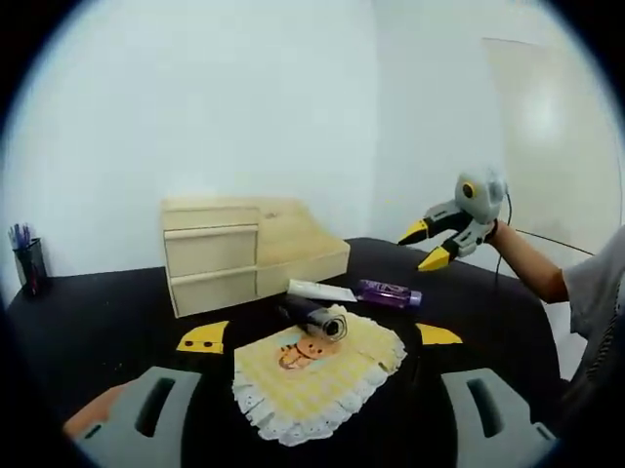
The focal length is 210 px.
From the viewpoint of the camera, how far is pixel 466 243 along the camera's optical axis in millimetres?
239

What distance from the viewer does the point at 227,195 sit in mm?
447

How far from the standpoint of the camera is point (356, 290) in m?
0.341

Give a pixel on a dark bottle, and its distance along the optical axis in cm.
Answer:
(311,317), 20.0 cm

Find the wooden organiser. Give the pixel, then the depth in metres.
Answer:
(250, 253), 0.280 metres

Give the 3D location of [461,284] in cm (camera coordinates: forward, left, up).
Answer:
(39.9, -34.9, -12.1)

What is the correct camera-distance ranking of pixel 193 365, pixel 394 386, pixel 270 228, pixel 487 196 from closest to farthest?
pixel 193 365, pixel 394 386, pixel 487 196, pixel 270 228

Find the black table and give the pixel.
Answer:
(106,322)

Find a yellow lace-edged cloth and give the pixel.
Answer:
[317, 375]

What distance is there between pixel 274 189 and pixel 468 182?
448mm

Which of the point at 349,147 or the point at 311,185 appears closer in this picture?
the point at 311,185

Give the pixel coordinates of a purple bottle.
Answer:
(388,292)

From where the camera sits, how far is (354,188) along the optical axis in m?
0.743

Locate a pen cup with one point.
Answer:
[25, 261]

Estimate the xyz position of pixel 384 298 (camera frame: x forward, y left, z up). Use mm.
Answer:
(308, -109, -104)

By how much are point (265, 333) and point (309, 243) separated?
0.753 feet

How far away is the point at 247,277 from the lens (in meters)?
0.284

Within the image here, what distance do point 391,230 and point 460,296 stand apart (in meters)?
0.460

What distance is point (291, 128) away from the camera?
52.1 cm

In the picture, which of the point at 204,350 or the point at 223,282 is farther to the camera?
the point at 223,282

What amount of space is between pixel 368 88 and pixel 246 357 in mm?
935

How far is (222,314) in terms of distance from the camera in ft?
0.823

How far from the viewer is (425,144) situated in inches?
24.49
